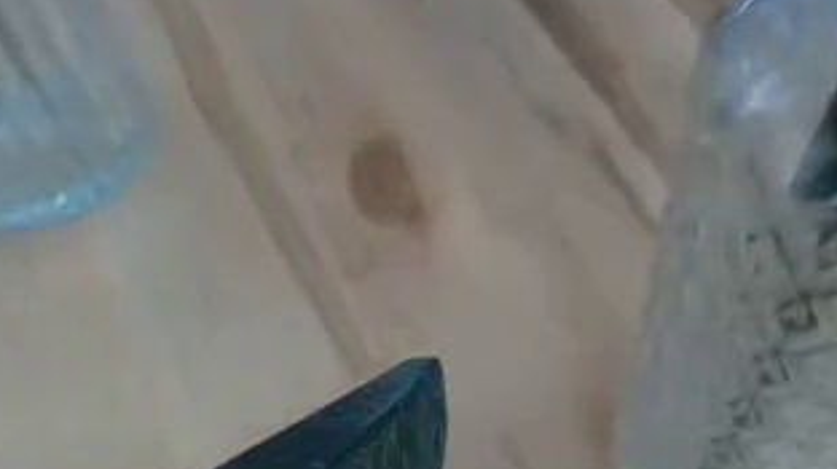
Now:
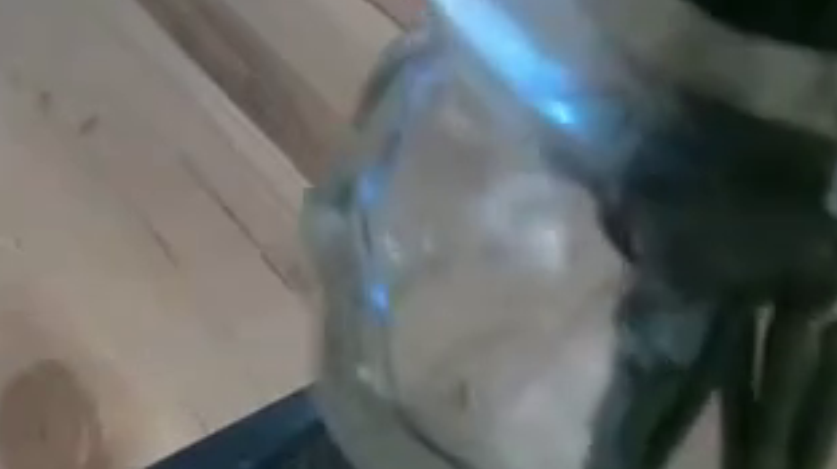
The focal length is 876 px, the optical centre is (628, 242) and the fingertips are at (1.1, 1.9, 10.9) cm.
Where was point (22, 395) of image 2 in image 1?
[367, 158]
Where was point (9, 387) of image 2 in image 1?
[359, 150]
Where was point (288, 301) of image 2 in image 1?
[549, 138]
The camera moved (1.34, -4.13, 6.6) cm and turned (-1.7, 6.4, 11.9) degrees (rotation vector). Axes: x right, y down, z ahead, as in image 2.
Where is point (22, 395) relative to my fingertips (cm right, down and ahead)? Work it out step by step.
Same point in image 1: (367, 158)
Lens distortion: small
Corrected for the turn = (367, 158) rotated by (1.7, -6.4, -11.9) degrees = (241, 196)
Parallax in x = 241 − 22 = 219 px
Pixels from centre = 241 − 628 = -387 px
Depth = (focal length × move right − pixels from centre × move ahead) / parallax = (876 × 1.34 − (-387) × 6.6) / 219 = (1173.84 − (-2554.2)) / 219 = 3728.04 / 219 = 17.0 cm
Right of the camera = (x − centre x) × depth / focal length = (22 − 628) × 17.0 / 876 = -11.8 cm
Down from the camera = (y − centre y) × depth / focal length = (395 − 242) × 17.0 / 876 = 3.0 cm
Offset = (right, down, depth) − fingertips = (-11.8, 3.0, 17.0) − (1.1, 1.9, 10.9) = (-12.9, 1.1, 6.1) cm
Would the fingertips close on that exact spot? no
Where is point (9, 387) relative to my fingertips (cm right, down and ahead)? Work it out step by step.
Same point in image 1: (359, 150)
Lens distortion: small
Corrected for the turn = (359, 150) rotated by (1.7, -6.4, -11.9) degrees = (231, 190)
Parallax in x = 231 − 9 = 222 px
Pixels from centre = 231 − 628 = -397 px
Depth = (focal length × move right − pixels from centre × move ahead) / parallax = (876 × 1.34 − (-397) × 6.6) / 222 = (1173.84 − (-2620.2)) / 222 = 3794.04 / 222 = 17.1 cm
Right of the camera = (x − centre x) × depth / focal length = (9 − 628) × 17.1 / 876 = -12.1 cm
Down from the camera = (y − centre y) × depth / focal length = (387 − 242) × 17.1 / 876 = 2.8 cm
Offset = (right, down, depth) − fingertips = (-12.1, 2.8, 17.1) − (1.1, 1.9, 10.9) = (-13.2, 0.9, 6.2) cm
Would the fingertips close on that exact spot? no
